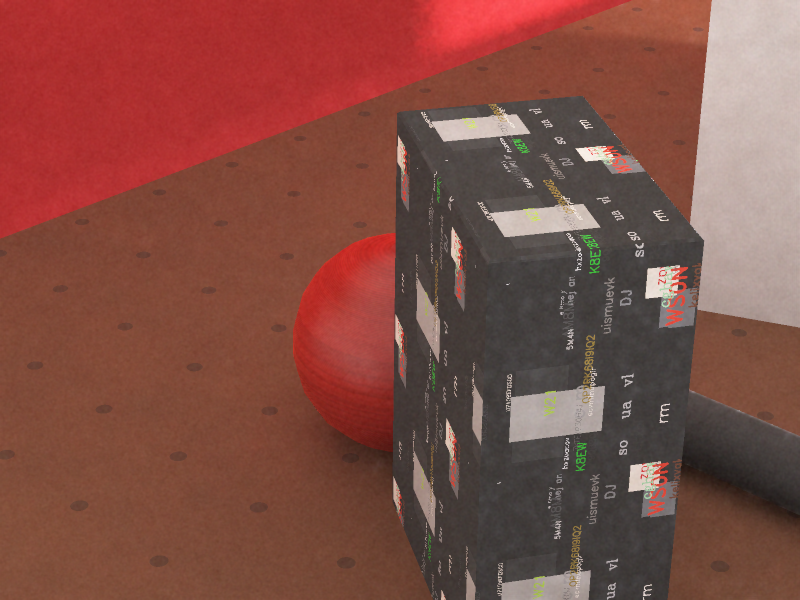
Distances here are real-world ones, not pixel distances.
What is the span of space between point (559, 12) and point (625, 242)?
2.182 ft

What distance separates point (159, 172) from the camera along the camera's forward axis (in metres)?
0.956

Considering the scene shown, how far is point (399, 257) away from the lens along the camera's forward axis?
1.955 ft

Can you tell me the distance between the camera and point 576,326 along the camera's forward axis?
508mm

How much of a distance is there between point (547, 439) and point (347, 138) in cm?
41.5

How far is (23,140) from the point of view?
886 mm

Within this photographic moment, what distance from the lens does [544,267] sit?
497 millimetres

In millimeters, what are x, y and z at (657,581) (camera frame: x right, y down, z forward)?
(77, 84, 560)

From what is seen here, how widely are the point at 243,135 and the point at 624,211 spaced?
19.56 inches

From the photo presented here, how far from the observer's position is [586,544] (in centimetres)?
54.6

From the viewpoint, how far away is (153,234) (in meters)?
0.824

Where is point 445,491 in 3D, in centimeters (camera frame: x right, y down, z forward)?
(1.4, 5.8, 56.8)

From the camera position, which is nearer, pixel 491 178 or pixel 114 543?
pixel 491 178

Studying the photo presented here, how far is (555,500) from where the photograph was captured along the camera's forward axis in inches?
21.08

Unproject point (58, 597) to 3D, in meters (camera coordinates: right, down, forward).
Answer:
(-0.110, 0.095, 0.601)

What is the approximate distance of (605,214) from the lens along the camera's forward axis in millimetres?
516

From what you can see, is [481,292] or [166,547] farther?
[166,547]

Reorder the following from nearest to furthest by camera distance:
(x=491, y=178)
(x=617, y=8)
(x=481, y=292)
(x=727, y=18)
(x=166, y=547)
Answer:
1. (x=481, y=292)
2. (x=491, y=178)
3. (x=166, y=547)
4. (x=727, y=18)
5. (x=617, y=8)

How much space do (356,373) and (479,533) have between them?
0.116 m

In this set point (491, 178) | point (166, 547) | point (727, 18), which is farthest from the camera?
point (727, 18)

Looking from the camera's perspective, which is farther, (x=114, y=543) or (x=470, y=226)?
(x=114, y=543)

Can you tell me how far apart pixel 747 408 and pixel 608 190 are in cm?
20.3
